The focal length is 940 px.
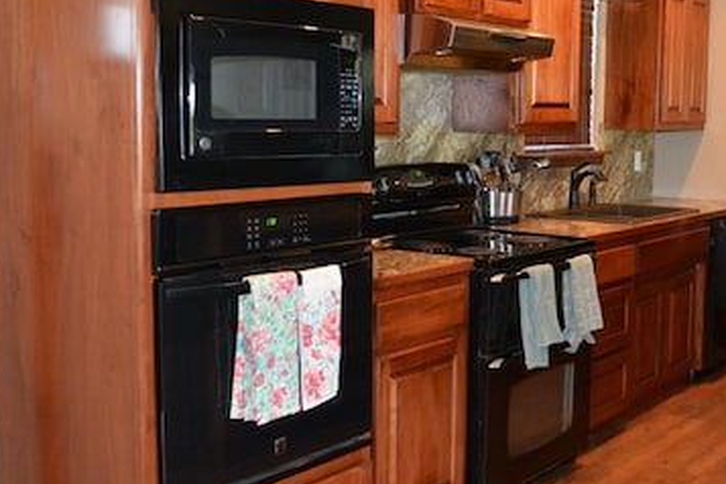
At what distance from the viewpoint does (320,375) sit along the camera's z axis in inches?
102

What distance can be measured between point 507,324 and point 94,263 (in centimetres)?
153

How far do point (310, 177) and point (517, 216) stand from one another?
6.63 feet

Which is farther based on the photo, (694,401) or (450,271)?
(694,401)

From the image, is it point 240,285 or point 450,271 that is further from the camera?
point 450,271

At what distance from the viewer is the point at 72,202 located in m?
2.37

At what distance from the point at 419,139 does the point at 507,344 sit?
1.11 m

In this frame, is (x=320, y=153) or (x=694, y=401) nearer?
(x=320, y=153)

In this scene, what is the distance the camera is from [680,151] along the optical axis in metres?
5.79

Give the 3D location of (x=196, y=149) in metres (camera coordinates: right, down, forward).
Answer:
(-0.39, -0.22, 2.26)

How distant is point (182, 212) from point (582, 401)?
2.13m

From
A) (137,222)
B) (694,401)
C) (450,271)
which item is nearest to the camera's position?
(137,222)

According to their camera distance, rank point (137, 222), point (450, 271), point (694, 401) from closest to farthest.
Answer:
point (137, 222) → point (450, 271) → point (694, 401)

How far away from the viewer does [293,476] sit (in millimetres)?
2610

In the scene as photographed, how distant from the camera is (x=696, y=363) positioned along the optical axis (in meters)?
4.94

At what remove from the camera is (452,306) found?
124 inches

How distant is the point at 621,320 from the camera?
13.8 ft

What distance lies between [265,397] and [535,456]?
1.45 m

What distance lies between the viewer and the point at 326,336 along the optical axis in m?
2.59

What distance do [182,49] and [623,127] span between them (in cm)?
352

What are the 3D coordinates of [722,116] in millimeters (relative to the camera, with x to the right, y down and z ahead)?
(2191, -761, 5567)

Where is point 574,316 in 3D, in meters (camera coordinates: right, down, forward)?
(0.81, 0.29, 3.57)

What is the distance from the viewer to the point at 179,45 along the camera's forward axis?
221cm
